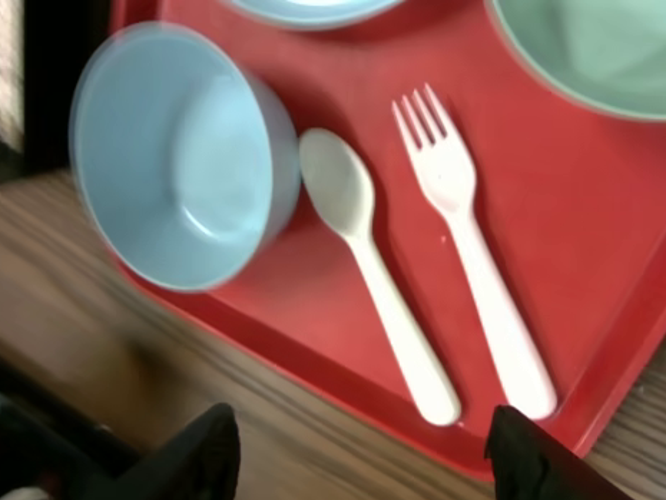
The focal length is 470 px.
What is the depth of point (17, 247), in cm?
35.0
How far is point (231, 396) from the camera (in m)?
0.300
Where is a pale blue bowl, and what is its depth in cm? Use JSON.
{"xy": [185, 141], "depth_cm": 26.2}
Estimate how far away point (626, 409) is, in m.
0.209
